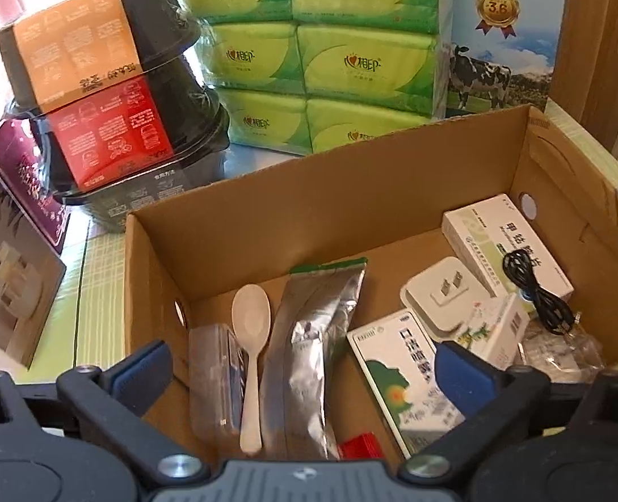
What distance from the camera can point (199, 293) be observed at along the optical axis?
1.217 feet

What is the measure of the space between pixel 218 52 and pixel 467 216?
11.97 inches

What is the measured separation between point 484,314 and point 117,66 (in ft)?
1.15

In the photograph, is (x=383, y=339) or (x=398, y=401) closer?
(x=398, y=401)

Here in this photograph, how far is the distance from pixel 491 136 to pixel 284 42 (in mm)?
209

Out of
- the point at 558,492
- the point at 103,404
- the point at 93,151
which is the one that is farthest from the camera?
the point at 93,151

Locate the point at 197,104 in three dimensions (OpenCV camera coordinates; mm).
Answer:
(-107, -141, 379)

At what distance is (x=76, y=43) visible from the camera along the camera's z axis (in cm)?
28.2

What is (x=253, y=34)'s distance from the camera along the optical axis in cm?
37.4

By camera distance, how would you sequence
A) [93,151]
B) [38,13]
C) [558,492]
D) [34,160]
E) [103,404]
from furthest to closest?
[34,160] → [93,151] → [38,13] → [103,404] → [558,492]

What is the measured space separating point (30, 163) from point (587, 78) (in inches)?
36.65

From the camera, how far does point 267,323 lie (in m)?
0.35

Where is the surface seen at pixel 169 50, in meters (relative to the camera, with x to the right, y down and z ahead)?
(-0.119, -0.172, 0.319)

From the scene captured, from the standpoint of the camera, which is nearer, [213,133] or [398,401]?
[398,401]

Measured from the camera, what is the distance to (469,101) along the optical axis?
1.516ft

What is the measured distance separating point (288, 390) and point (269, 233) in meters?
0.13

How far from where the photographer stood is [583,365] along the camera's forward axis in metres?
0.27

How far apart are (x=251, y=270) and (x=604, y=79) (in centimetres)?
82.1

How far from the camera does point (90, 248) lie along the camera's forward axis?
0.45 m

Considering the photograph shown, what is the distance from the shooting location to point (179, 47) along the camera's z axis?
325 millimetres

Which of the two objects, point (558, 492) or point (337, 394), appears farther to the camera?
point (337, 394)

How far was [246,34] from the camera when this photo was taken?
0.38 metres

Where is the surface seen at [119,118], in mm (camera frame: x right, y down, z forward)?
(-171, -119, 341)
